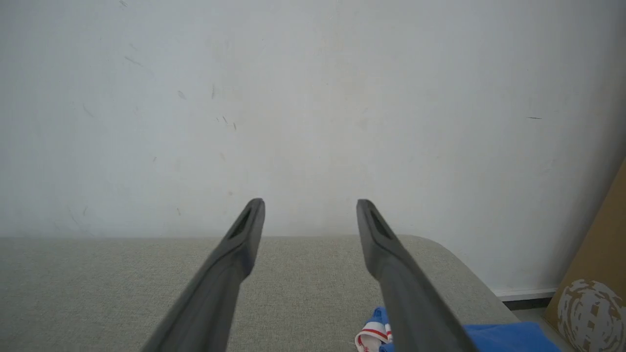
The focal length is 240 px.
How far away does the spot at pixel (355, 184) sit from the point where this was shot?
0.547 meters
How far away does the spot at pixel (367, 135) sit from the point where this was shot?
0.510 meters
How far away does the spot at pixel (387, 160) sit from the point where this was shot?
0.531 meters
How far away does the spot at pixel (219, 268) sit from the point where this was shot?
0.072 meters
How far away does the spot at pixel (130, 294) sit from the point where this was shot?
0.299 meters
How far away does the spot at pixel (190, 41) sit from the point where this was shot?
0.433 meters
